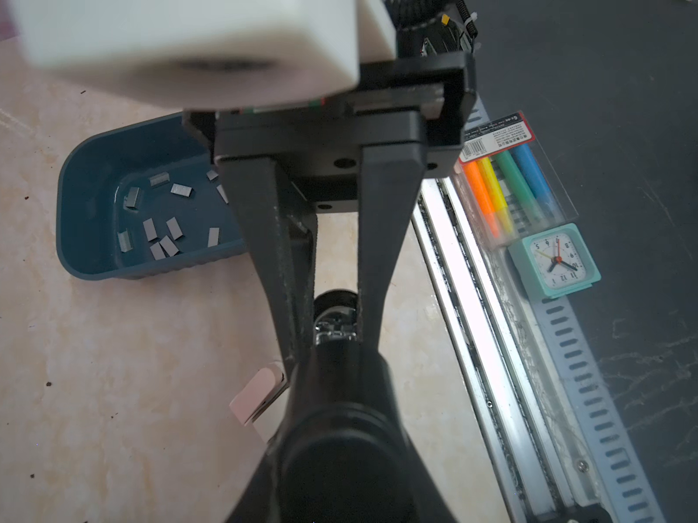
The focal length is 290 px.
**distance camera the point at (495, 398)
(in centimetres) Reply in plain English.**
The point at (495, 398) appears at a camera distance of 31.0 cm.

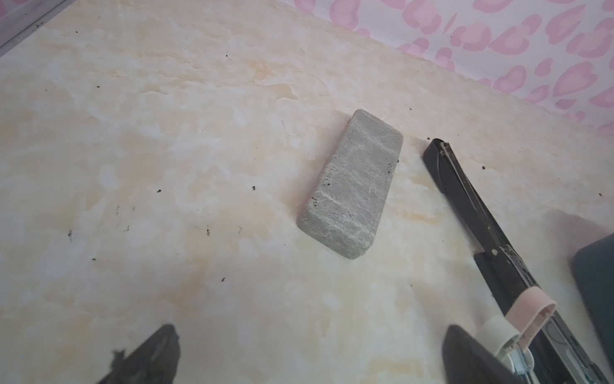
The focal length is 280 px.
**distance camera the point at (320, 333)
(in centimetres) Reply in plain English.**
The point at (320, 333) appears at a camera distance of 22.1 cm.

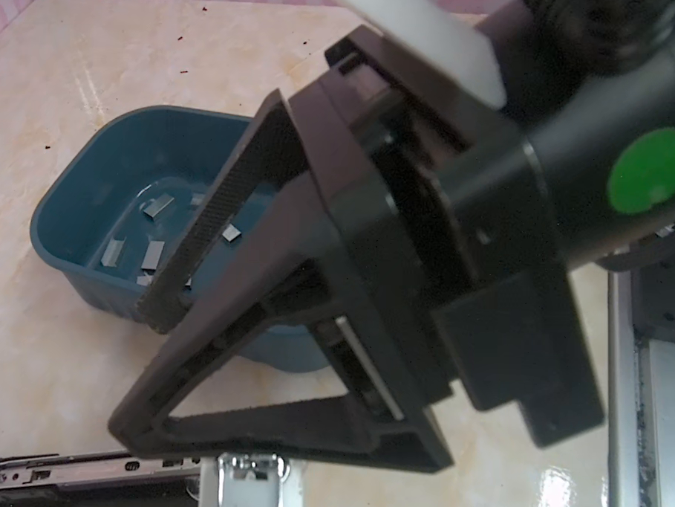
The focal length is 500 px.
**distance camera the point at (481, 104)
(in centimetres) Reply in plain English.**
The point at (481, 104) appears at a camera distance of 8.8 cm.

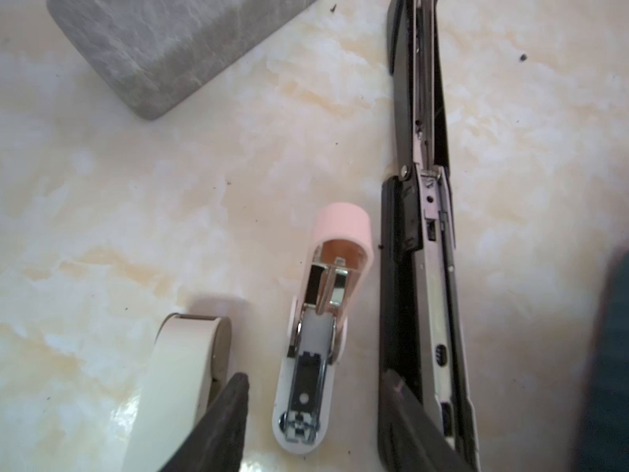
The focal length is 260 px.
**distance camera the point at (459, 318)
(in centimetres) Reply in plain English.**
The point at (459, 318) appears at a camera distance of 12.6 cm.

